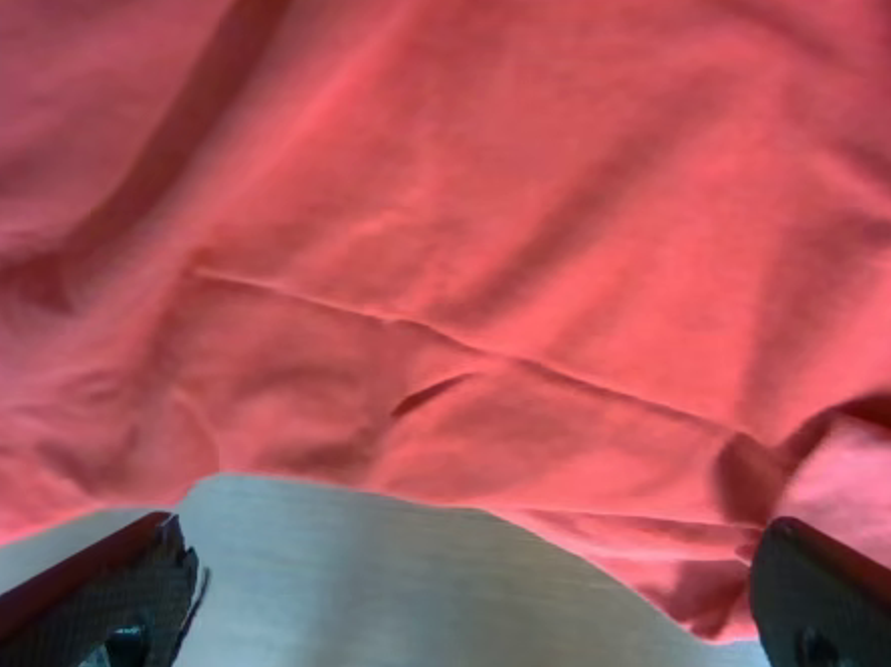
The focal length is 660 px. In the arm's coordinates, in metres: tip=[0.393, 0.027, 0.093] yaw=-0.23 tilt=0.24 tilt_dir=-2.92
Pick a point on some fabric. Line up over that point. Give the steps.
Fabric: at (594, 242)
Going straight down, the gripper lands at: (552, 257)
Error right in the image ≈ 0.011 m
Error up in the image ≈ 0.006 m
Image right, in the arm's axes = (cos(yaw), sin(yaw)) = (cos(-0.23), sin(-0.23)) = (0.974, -0.228)
Image up, in the arm's axes = (-sin(yaw), cos(yaw)) = (0.228, 0.974)
Move = error right × image right + error up × image up = 0.011 × (0.974, -0.228) + 0.006 × (0.228, 0.974) = (0.012, 0.003) m
Target = tip + move = (0.393, 0.027) + (0.012, 0.003) = (0.405, 0.030) m
Length of the move = √(0.012² + 0.003²) = 0.012 m
Lined up to begin with (within 0.02 m)? 0.012 < 0.02, so yes
